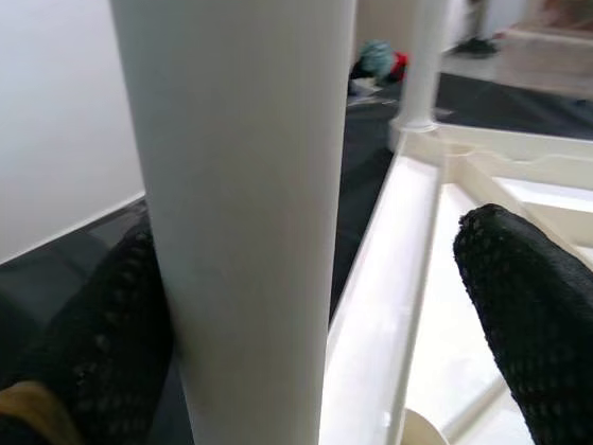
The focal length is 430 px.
is the point at [300, 415] nearer to camera compared to the point at [318, 131]
(yes/no)
=> no
Tell me the distance from the viewpoint to the point at [532, 335]. Give it in cm.
=> 6.9 cm
What's the depth of the point at [290, 162] in this frame, in cm?
=> 6.1 cm
does the point at [152, 278] sit further than 16 cm away from the lens
(yes/no)
=> no
Work out how far the point at [567, 330] is from the camera's viewpoint. Give it in cm.
=> 6.3 cm
So is the point at [125, 363] further from the camera than 4 cm, would you say? (yes/no)
=> yes
